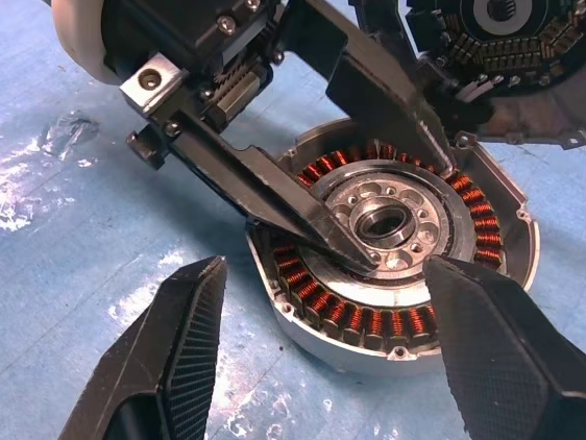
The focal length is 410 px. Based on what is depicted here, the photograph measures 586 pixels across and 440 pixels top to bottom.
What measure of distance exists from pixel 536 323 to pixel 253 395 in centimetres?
9.8

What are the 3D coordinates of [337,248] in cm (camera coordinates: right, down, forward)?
(1.4, 0.9, 12.7)

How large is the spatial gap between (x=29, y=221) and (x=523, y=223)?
200 mm

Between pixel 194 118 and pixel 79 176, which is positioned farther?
pixel 79 176

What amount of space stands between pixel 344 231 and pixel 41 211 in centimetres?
14.3

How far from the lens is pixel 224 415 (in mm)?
136

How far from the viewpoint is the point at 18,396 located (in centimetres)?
13.9

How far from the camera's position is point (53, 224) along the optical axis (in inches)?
7.05

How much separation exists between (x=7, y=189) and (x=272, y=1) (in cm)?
15.6

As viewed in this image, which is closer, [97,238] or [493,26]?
[493,26]

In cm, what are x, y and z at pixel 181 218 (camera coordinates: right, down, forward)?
(-4.9, -0.1, 17.9)

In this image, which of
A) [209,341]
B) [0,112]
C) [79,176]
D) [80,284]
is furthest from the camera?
[0,112]

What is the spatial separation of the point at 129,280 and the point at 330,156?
94 mm

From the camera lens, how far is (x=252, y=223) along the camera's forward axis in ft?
0.445

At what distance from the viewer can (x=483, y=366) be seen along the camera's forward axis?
0.076 meters

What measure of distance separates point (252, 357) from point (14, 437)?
0.274ft

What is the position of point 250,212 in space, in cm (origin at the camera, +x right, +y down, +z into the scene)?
(-1.3, -0.2, 12.6)

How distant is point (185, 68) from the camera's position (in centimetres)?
11.6

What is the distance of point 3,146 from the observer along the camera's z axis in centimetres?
20.6

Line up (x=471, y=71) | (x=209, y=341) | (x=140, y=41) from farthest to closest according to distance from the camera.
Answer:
(x=471, y=71) > (x=140, y=41) > (x=209, y=341)

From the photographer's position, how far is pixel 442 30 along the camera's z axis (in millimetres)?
134

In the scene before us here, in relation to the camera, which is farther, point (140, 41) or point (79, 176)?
point (79, 176)

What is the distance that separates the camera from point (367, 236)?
14.0 centimetres
